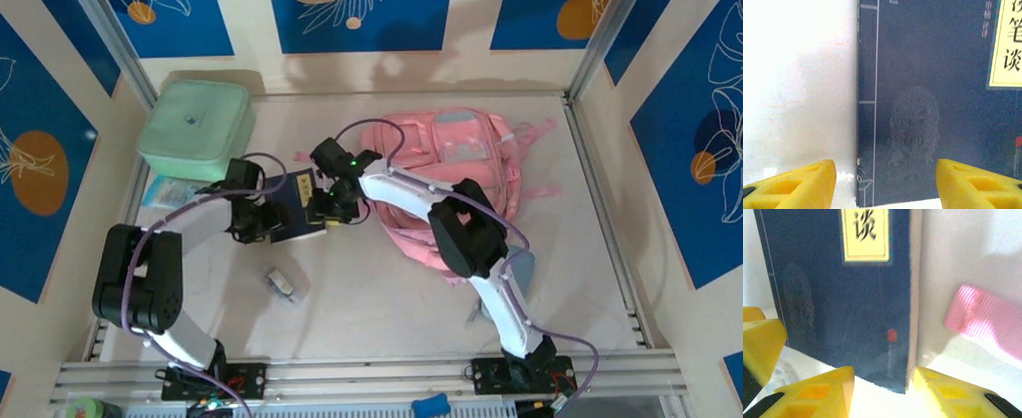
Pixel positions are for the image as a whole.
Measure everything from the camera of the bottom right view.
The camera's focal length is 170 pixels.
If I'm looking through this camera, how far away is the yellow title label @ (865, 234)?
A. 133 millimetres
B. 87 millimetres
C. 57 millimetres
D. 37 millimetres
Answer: B.
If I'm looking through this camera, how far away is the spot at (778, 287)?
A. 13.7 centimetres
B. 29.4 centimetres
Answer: A.
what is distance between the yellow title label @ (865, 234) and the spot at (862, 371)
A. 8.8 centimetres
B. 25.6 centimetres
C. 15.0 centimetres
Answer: A.
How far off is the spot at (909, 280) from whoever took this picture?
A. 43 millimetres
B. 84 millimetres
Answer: B.
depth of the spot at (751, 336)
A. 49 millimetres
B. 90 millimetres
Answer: B.
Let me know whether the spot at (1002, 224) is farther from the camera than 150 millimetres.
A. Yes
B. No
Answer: B.
